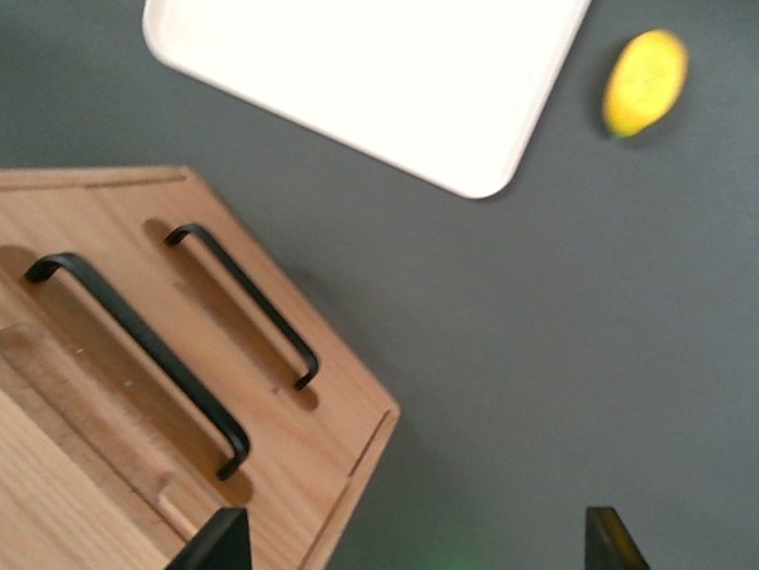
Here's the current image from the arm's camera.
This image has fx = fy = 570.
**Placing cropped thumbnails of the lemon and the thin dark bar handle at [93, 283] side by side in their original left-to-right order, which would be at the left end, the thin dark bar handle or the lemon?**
the thin dark bar handle

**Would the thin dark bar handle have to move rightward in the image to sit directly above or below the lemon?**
yes

